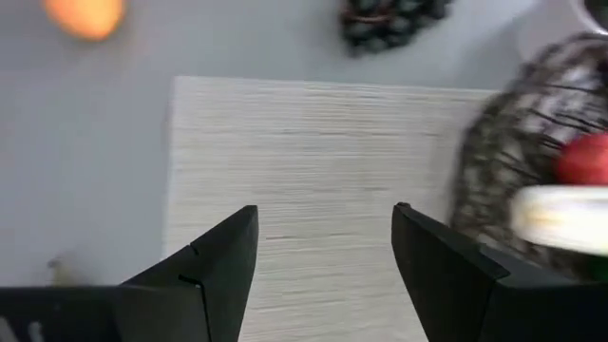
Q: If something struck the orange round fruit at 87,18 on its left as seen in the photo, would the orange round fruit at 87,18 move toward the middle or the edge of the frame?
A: The middle.
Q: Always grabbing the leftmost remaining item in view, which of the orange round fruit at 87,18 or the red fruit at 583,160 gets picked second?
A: The red fruit.
